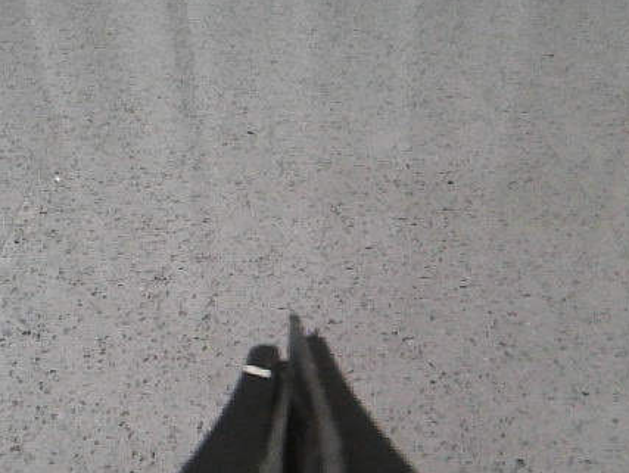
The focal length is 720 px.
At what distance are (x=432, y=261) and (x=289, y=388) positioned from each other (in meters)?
0.27

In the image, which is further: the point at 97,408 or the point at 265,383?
the point at 97,408

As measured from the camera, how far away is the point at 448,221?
380mm

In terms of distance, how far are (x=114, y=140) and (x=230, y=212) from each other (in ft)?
0.34

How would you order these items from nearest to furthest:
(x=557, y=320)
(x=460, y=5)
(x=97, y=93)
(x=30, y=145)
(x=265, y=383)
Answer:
(x=265, y=383) < (x=557, y=320) < (x=30, y=145) < (x=97, y=93) < (x=460, y=5)

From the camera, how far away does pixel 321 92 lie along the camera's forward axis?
483 millimetres

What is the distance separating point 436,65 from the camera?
511 millimetres

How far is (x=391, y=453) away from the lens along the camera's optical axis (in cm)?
8.3

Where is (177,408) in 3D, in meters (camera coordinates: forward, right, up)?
(0.292, -0.055, -0.069)

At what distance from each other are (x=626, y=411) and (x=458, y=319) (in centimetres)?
7.4

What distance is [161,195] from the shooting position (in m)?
0.40

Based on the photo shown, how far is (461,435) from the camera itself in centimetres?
28.4

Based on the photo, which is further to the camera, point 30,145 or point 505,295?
point 30,145

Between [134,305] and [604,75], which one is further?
[604,75]

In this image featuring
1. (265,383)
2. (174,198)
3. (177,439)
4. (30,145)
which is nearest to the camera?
(265,383)

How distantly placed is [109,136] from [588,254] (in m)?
0.28

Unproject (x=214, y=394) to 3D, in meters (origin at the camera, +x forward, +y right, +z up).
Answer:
(0.297, -0.041, -0.064)

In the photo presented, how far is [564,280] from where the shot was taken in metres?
0.35

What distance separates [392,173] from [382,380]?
0.15 m

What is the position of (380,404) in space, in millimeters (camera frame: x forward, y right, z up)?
(295, 26, -67)

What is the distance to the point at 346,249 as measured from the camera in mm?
364

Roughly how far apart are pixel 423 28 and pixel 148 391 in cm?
37.4

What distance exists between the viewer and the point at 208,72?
0.51m
